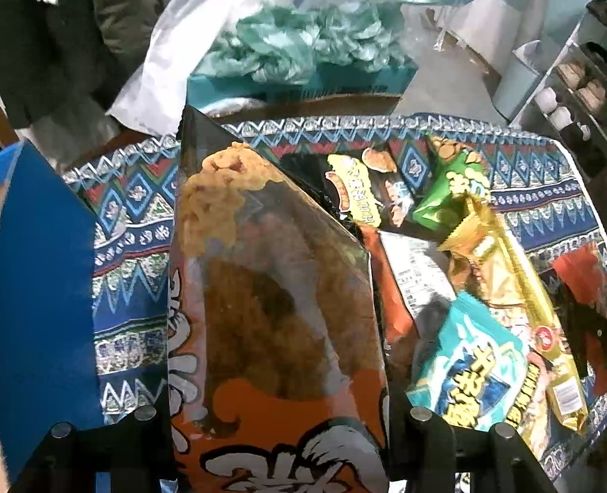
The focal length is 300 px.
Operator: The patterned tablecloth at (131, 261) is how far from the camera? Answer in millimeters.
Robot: I'd say 188mm.
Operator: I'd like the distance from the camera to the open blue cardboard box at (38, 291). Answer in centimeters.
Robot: Its depth is about 12cm.
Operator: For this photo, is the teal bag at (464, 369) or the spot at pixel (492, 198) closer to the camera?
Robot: The teal bag at (464, 369) sits closer.
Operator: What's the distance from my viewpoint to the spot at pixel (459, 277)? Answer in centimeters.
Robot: It's roughly 16cm from the lens.
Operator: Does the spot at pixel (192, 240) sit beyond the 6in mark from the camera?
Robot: No.
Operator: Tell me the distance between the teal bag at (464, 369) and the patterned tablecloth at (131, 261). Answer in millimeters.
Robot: Straight line: 224mm.
